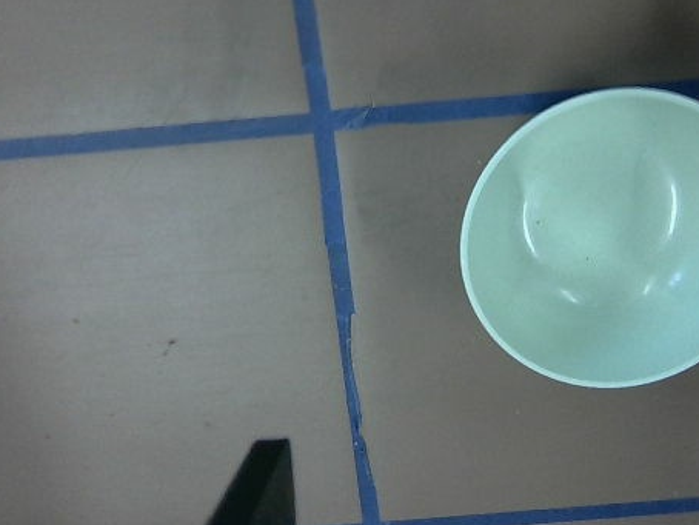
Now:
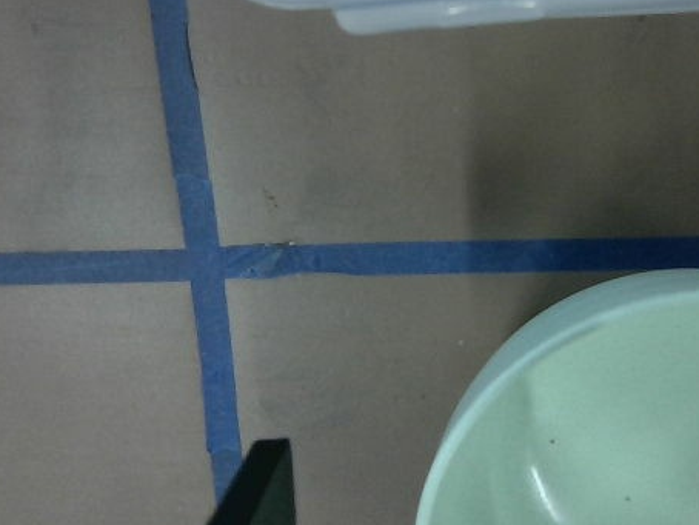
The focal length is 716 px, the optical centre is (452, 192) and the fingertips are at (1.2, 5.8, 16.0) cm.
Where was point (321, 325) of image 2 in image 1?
[393, 157]
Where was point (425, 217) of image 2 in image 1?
[453, 84]
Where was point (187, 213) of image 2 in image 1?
[310, 89]
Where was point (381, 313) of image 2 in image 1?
[429, 147]
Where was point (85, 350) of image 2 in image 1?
[249, 181]
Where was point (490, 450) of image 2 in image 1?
[499, 219]
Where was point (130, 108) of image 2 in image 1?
[276, 26]
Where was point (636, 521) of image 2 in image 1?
[594, 272]
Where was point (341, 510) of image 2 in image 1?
[410, 279]
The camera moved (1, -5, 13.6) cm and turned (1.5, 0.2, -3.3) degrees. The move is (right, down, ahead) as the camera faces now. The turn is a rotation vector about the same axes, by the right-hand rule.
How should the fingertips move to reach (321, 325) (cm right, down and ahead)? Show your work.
Same point in image 1: (393, 157)
Lens distortion: small
Corrected for the turn = (393, 157) rotated by (-1.5, -0.2, 3.3) degrees = (392, 172)
Shift in y = 172 - 325 = -153 px
Pixels from centre = 172 - 192 = -20 px
Depth = (focal length * move down - pixels from centre * move ahead) / shift = (716 * (-5) - (-20) * 13.6) / (-153) = (-3580 - (-272)) / (-153) = -3308 / (-153) = 21.6 cm
Right of the camera = (x - centre x) * depth / focal length = (321 - 452) * 21.6 / 716 = -4.0 cm
Down from the camera = (y - centre y) * depth / focal length = (325 - 192) * 21.6 / 716 = 4.0 cm
Offset = (right, down, depth) - fingertips = (-4.0, 4.0, 21.6) - (1.2, 5.8, 16.0) = (-5.2, -1.8, 5.6) cm
If I closed now, would that point be between the fingertips? no
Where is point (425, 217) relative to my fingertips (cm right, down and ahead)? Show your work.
Same point in image 1: (453, 84)
Lens distortion: small
Corrected for the turn = (453, 84) rotated by (-1.5, -0.2, 3.3) degrees = (456, 103)
Shift in y = 103 - 217 = -114 px
Pixels from centre = 103 - 192 = -89 px
Depth = (focal length * move down - pixels from centre * move ahead) / shift = (716 * (-5) - (-89) * 13.6) / (-114) = (-3580 - (-1210.4)) / (-114) = -2369.6 / (-114) = 20.8 cm
Right of the camera = (x - centre x) * depth / focal length = (425 - 452) * 20.8 / 716 = -0.8 cm
Down from the camera = (y - centre y) * depth / focal length = (217 - 192) * 20.8 / 716 = 0.7 cm
Offset = (right, down, depth) - fingertips = (-0.8, 0.7, 20.8) - (1.2, 5.8, 16.0) = (-2.0, -5.1, 4.8) cm
If I closed now, would that point be between the fingertips? no
